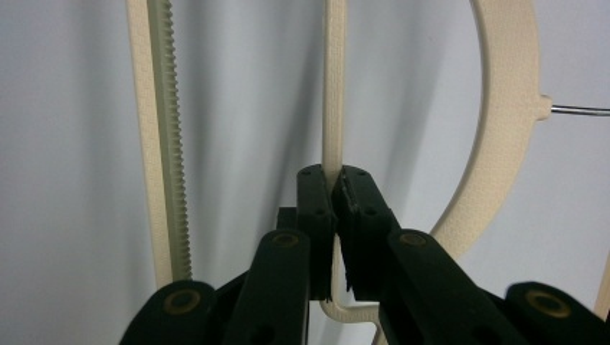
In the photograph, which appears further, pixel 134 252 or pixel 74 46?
pixel 134 252

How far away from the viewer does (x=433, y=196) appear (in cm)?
20.5

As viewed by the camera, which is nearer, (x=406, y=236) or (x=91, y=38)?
(x=406, y=236)

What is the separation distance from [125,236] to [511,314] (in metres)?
0.148

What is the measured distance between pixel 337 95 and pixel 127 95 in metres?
0.102

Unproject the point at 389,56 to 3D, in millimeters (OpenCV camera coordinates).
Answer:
(48, -66, 178)

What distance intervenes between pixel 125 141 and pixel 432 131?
0.171 metres

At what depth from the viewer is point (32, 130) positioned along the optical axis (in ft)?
0.408

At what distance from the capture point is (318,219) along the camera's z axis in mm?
73

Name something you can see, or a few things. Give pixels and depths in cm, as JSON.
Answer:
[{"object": "curved shoulder", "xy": [504, 144], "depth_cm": 8.6}]

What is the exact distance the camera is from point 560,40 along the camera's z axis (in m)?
0.226

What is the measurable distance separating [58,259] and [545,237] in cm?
32.8

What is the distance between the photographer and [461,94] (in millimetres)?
201

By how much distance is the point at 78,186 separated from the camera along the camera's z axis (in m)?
0.133

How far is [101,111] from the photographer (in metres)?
0.132

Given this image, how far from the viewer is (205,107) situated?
14.7 centimetres

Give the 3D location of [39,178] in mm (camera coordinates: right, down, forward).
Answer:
(-109, 3, 128)

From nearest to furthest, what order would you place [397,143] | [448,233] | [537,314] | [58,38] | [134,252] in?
[537,314] → [448,233] → [58,38] → [134,252] → [397,143]
